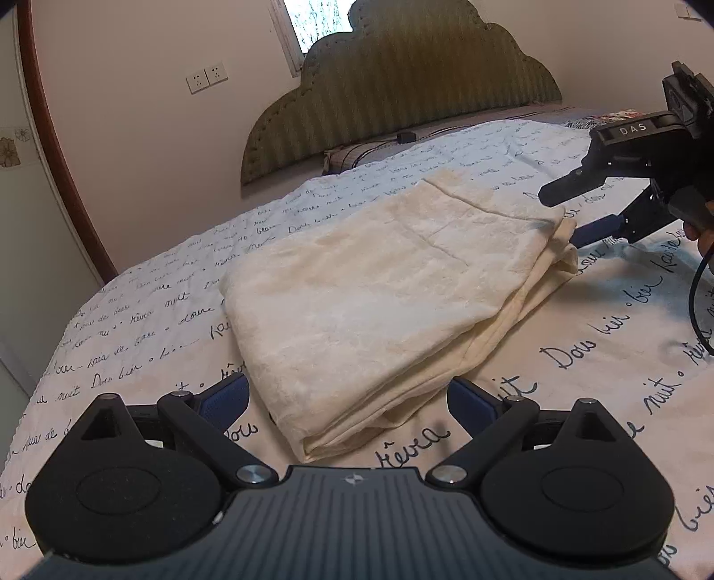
Looking through the camera, the folded cream towel seen at (x=379, y=285) is about two hundred thirty-one millimetres away.
Looking at pixel (x=427, y=58) and the bed seen at (x=580, y=357), the camera sits closer to the bed seen at (x=580, y=357).
Relative to the camera, pixel (x=85, y=296) sits at a depth of one thousand seventy-two millimetres.
The distance from the camera to pixel (x=400, y=131) comes out to one thousand four hundred fifty-seven millimetres.
The vector from the bed seen at (x=580, y=357) to the folded cream towel seen at (x=379, y=285) has a length of one hundred forty-six millimetres.
The camera sees pixel (x=534, y=433) at a depth of seventy-eight millimetres.
Between pixel (x=210, y=273) and pixel (x=476, y=67), the one that lies farther from the camera is pixel (x=476, y=67).
The vector from pixel (x=534, y=433) to pixel (x=400, y=131) has a length of one thousand six hundred twenty-eight millimetres.
